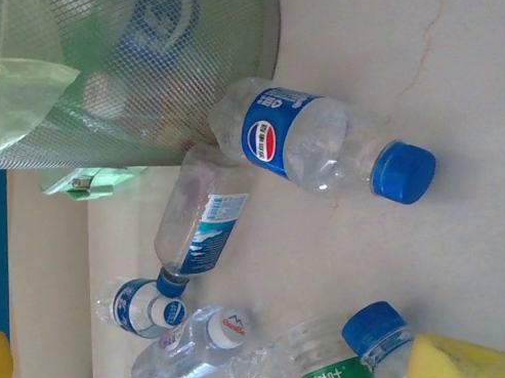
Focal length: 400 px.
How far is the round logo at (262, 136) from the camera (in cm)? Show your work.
Actual size ≈ 2.6 cm
Opposite edges: (262, 120), (262, 160)
Size in the image = 160 - 120 = 40 px
Depth = focal length × actual size / size in the image = 400 × 2.6 / 40 = 26.0 cm
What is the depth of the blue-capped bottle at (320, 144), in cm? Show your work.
Actual size ≈ 5.5 cm
Opposite edges: (304, 188), (338, 100)
Size in the image = √((338 - 304)² + (188 - 100)²) = 94 px
Depth = focal length × actual size / size in the image = 400 × 5.5 / 94 = 23.4 cm
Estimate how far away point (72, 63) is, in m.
0.24
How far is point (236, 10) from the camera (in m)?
0.30
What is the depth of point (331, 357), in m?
0.23
